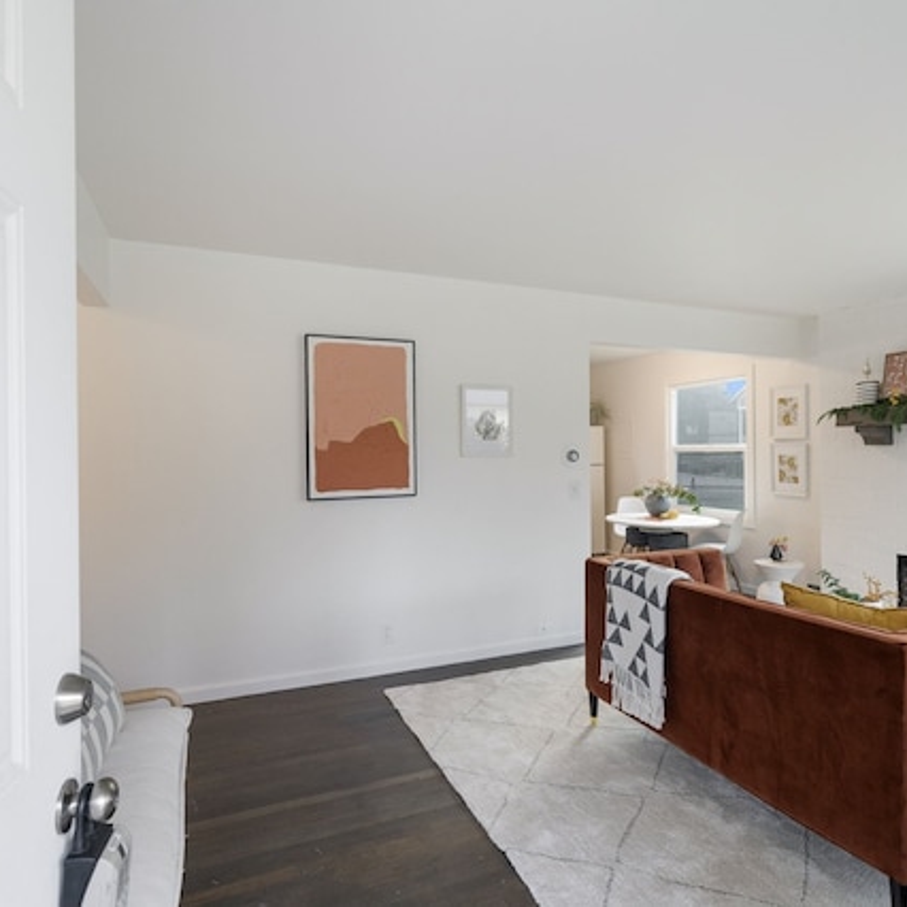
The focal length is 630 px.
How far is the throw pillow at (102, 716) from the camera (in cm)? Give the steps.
Edge pixels: (90, 653), (90, 781)
True size ≈ 36.9 cm
Size in pixels = 781 - 653 = 128 px
Depth = focal length · true size / size in pixels = 630 · 36.9 / 128 = 181.6 cm
